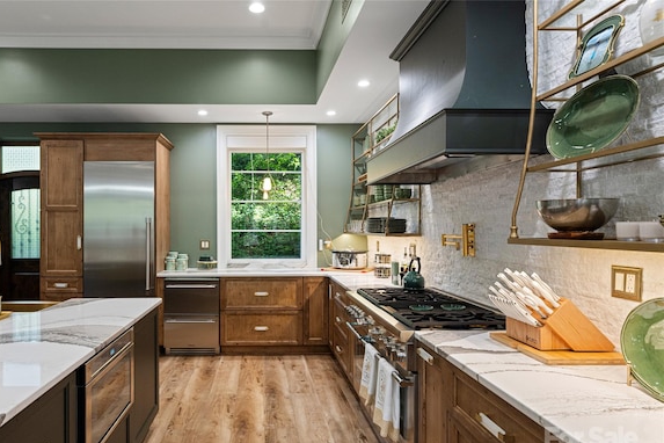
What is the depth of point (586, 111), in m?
1.608
